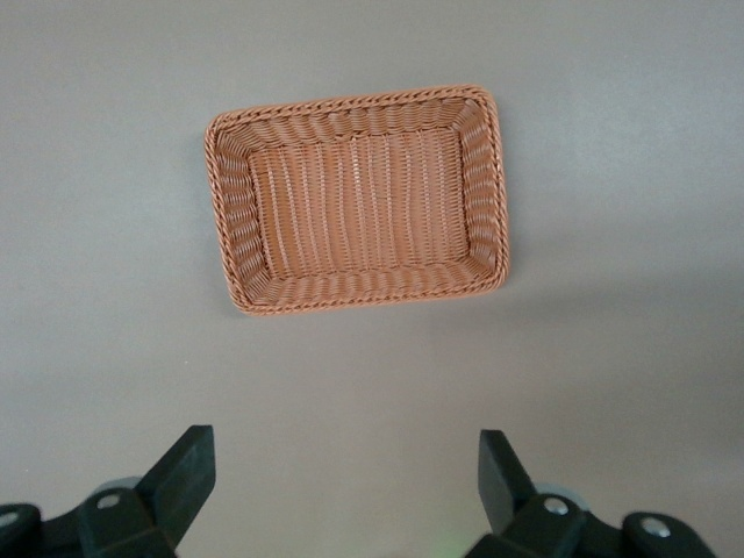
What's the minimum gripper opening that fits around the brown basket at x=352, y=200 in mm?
Roughly 246 millimeters.
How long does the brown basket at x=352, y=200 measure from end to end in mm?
It's 348 millimeters long.
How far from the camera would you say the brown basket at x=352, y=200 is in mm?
Roughly 597 millimeters from the viewpoint.
